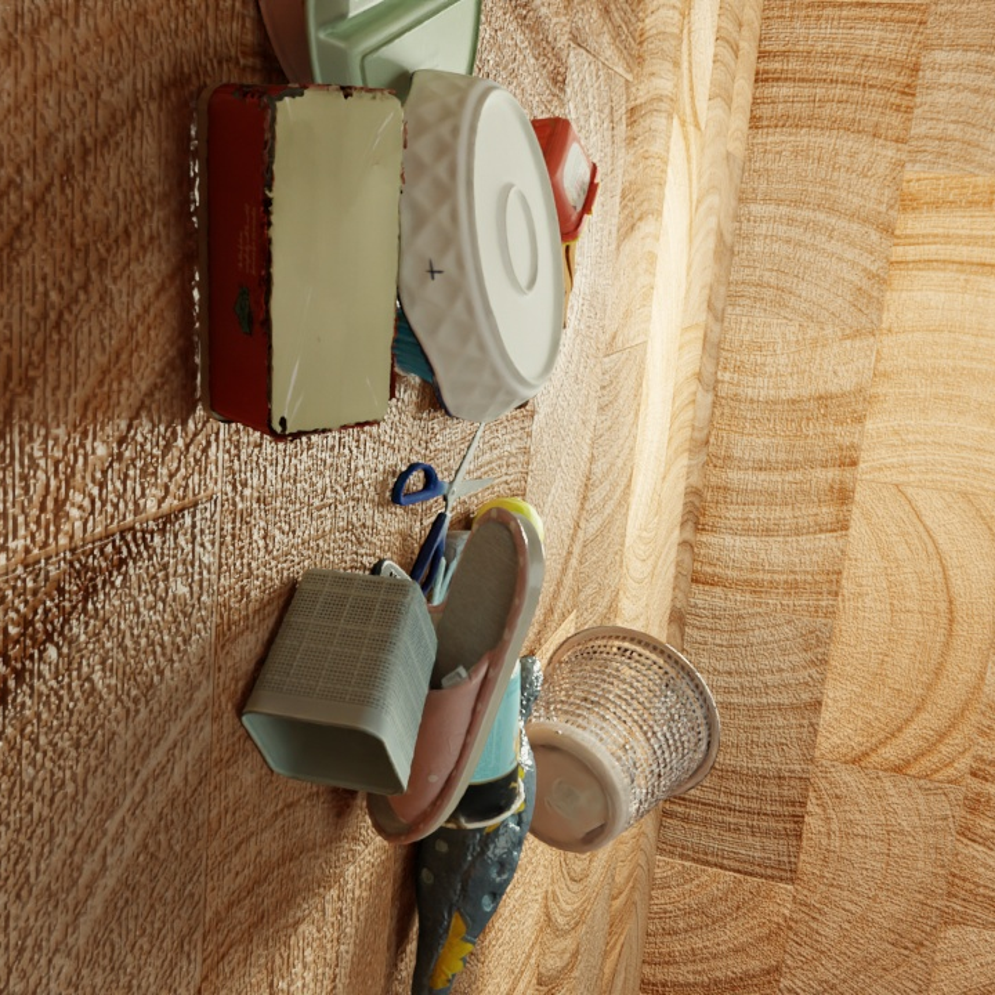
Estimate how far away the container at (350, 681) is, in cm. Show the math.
Opposite edges: (340, 570), (340, 788)
True size across the view ≈ 13.5 cm
Apparent size = 788 - 570 = 218 px
Focal length ≈ 1270 px
Depth = focal length · true size / apparent size = 1270 · 13.5 / 218 = 78.6 cm
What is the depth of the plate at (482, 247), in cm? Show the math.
Opposite edges: (479, 78), (479, 423)
True size across the view ≈ 20.0 cm
Apparent size = 423 - 78 = 345 px
Depth = focal length · true size / apparent size = 1270 · 20.0 / 345 = 73.6 cm
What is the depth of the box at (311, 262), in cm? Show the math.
Opposite edges: (300, 87), (300, 435)
True size across the view ≈ 17.1 cm
Apparent size = 435 - 87 = 348 px
Depth = focal length · true size / apparent size = 1270 · 17.1 / 348 = 62.4 cm
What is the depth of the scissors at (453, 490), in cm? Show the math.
Opposite edges: (482, 423), (414, 581)
True size across the view ≈ 13.6 cm
Apparent size = √((482 - 414)² + (581 - 423)²) = 172 px
Depth = focal length · true size / apparent size = 1270 · 13.6 / 172 = 100.4 cm
